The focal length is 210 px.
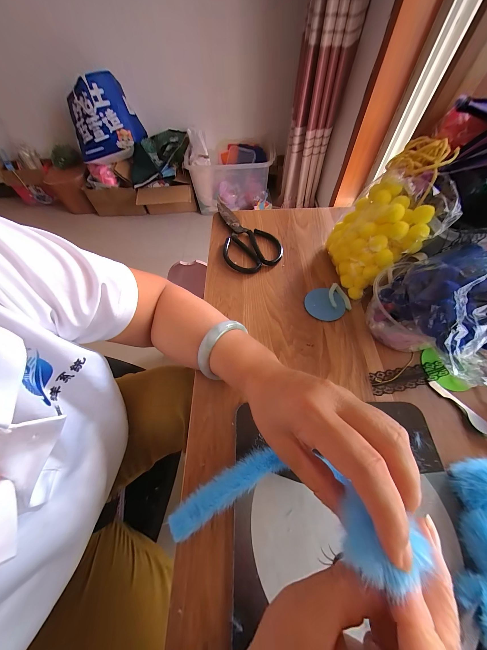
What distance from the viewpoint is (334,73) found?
83.7 centimetres

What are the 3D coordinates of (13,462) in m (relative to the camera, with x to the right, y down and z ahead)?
(-0.183, 0.110, 0.170)

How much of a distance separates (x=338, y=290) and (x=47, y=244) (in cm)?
34.5

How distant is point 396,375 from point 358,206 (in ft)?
0.765

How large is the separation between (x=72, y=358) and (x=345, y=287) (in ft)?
1.149

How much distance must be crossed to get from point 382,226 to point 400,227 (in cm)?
1.9

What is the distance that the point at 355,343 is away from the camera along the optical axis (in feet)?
0.938

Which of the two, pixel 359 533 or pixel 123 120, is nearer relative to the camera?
pixel 359 533

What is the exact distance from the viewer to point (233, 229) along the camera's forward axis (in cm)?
39.8

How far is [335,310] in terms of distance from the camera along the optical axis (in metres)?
0.308

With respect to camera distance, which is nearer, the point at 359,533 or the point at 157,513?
the point at 359,533

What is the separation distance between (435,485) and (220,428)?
219 mm

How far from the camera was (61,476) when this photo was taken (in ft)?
0.709

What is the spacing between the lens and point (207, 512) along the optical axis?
7.71 inches

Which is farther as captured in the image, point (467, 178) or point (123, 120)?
point (123, 120)

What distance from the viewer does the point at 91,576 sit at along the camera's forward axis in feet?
1.070

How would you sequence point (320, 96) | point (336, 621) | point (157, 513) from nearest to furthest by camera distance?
point (336, 621)
point (157, 513)
point (320, 96)

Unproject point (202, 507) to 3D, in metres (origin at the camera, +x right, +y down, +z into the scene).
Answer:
(-0.038, 0.170, 0.197)

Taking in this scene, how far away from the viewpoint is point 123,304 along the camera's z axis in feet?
0.768

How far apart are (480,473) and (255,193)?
1485mm

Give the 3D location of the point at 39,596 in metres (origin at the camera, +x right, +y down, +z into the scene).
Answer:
(-0.162, 0.216, 0.170)

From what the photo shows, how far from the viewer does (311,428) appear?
4.75 inches

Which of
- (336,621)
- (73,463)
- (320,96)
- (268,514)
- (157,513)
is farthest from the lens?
(320,96)
